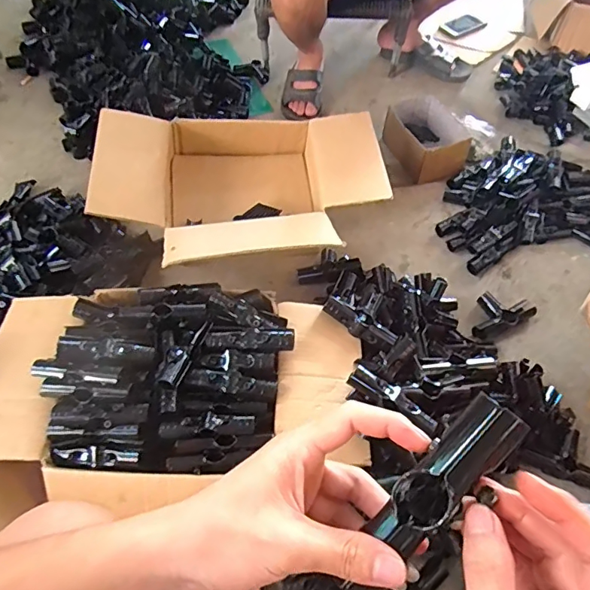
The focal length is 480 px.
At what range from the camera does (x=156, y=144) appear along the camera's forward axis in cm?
90.4

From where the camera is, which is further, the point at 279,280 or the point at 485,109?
the point at 485,109

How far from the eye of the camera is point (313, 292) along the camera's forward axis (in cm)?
95.6

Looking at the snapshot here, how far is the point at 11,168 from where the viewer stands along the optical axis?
1.19 m

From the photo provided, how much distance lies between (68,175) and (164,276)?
1.289 feet

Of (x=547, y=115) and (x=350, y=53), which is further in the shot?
(x=350, y=53)

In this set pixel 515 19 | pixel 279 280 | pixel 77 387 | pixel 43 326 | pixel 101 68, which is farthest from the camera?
pixel 515 19

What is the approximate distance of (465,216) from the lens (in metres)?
1.07

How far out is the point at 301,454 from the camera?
10.53 inches

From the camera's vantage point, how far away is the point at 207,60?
135.9cm

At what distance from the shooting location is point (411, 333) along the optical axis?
2.609 ft

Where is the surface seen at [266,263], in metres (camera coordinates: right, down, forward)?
(-0.062, -0.067, 1.013)

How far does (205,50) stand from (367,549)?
57.86 inches

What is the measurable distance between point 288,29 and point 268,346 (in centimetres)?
75.9

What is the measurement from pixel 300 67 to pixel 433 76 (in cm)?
42.9

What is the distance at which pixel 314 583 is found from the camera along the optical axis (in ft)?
2.15

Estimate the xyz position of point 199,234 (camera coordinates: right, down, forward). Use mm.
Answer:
(-168, -107, 837)

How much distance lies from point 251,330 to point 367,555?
1.606 ft

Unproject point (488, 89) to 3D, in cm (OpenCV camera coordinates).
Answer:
(58.3, -62.0, 143.6)

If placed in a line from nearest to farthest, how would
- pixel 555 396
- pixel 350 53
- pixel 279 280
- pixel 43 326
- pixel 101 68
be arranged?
pixel 43 326, pixel 555 396, pixel 279 280, pixel 101 68, pixel 350 53

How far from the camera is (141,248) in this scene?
0.96m

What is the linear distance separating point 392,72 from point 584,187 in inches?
25.10

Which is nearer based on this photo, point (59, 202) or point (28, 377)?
point (28, 377)
